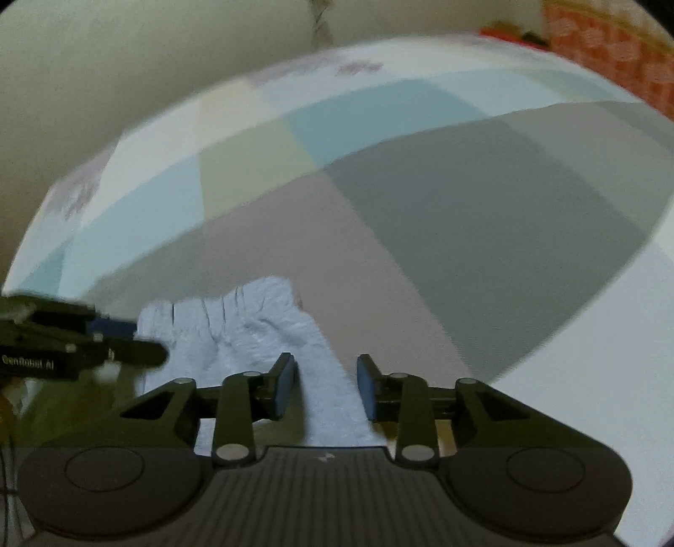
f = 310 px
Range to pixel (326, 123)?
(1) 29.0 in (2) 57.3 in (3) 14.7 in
3
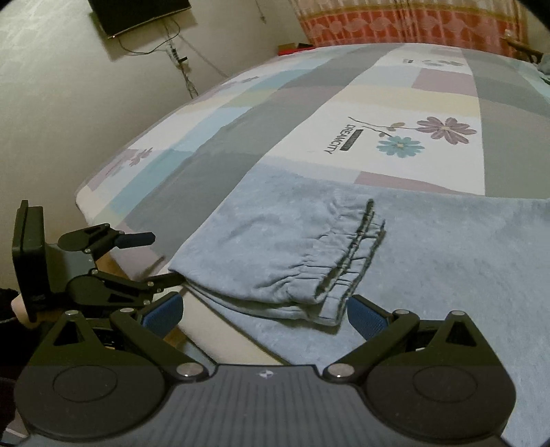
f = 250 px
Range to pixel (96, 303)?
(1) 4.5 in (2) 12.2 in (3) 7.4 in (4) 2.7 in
3
